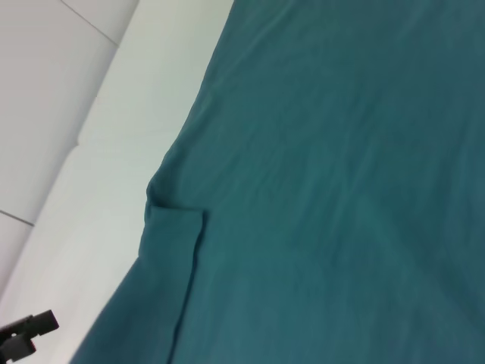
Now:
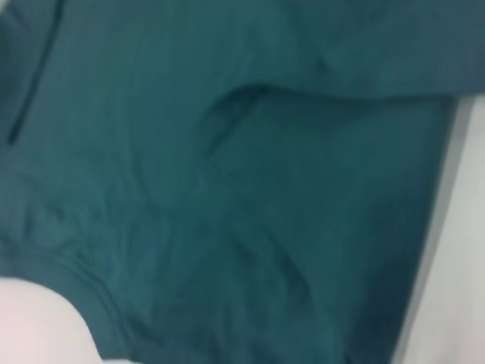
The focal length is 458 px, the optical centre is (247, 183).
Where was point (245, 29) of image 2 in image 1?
[413, 317]
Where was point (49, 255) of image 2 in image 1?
out of view
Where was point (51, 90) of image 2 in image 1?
[190, 347]
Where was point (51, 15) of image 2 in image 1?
[187, 264]
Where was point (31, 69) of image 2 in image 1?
[168, 320]
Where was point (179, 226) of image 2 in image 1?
out of view
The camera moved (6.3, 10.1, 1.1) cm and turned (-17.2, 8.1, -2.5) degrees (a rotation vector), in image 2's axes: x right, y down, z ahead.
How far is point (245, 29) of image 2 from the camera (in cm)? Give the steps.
In image 1: (413, 317)
Lens distortion: small
Without the rotation = (413, 317) rotated by (17.2, -8.1, 2.5) degrees = (335, 179)
Parallax in y = 179 - 29 = 150 px
Pixels from centre = 179 - 183 = -4 px
Depth = (focal length · move down - pixels from centre · move ahead) / parallax = (458 · 10.1 - (-4) · 1.1) / 150 = (4625.8 - (-4.4)) / 150 = 4630.2 / 150 = 30.9 cm
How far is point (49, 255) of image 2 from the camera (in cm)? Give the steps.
In image 1: out of view, so can't triangulate
Depth ≈ 35.9 cm
